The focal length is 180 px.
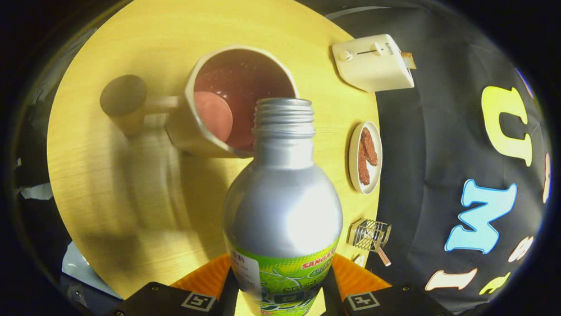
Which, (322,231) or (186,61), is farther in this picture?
(186,61)

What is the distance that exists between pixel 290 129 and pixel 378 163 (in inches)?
18.96

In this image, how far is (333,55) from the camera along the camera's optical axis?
376 millimetres

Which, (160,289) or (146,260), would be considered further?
(146,260)

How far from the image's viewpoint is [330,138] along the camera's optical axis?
0.345 metres

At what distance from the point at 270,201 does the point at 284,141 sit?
0.030 meters

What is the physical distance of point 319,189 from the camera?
0.080 m

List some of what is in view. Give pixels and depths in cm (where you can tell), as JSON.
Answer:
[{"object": "white cup", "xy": [231, 96]}, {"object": "white toaster", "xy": [374, 62], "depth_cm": 30.4}, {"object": "silver metal bottle", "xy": [283, 206], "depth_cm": 7.2}, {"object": "wooden table", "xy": [130, 206], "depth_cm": 14.0}, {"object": "little wire rack", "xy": [370, 235]}, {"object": "round cork coaster", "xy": [124, 99]}]

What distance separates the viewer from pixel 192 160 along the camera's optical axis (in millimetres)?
188

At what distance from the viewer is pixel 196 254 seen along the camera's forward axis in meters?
0.177

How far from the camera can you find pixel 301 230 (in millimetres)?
70

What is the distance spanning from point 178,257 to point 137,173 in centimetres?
12.2

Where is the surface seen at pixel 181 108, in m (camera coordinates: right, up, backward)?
(-0.064, 0.039, -0.104)

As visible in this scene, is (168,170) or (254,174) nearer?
(254,174)

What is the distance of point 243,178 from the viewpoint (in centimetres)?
8.4

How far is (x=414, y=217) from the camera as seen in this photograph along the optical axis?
0.519 m

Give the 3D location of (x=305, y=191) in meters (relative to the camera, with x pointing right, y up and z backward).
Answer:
(0.011, -0.016, -0.076)

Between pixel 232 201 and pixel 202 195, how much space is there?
0.132 m
